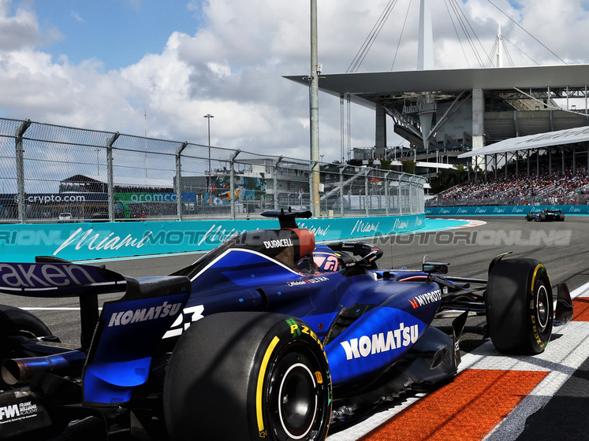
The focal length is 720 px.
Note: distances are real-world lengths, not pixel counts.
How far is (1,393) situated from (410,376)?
7.33 ft

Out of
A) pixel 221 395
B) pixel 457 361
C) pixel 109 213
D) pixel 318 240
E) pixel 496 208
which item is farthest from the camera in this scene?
pixel 496 208

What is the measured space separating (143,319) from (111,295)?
5886 millimetres

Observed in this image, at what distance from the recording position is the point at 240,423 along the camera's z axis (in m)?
2.74

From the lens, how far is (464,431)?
141 inches

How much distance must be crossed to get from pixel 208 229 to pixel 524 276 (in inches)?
532

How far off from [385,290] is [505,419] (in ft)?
4.01

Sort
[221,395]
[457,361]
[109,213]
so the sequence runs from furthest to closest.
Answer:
1. [109,213]
2. [457,361]
3. [221,395]

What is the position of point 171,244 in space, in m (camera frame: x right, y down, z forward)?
(-2.81, 0.56, 16.98)

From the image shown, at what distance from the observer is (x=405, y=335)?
4.29 metres

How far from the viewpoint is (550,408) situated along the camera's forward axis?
12.8ft

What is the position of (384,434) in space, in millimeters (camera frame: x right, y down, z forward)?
(457, 1088, 3633)

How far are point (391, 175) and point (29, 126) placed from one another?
16593 mm

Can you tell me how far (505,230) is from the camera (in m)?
28.0

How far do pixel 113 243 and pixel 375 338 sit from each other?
12283 mm

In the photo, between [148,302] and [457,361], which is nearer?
[148,302]

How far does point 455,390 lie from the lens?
14.4 ft

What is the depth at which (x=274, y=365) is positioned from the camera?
2914 mm

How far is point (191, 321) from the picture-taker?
3497 mm

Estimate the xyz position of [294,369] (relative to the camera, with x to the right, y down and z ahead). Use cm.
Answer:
(0, 64, 308)

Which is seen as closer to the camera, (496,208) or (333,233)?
(333,233)

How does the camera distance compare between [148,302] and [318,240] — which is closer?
[148,302]

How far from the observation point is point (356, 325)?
3988mm
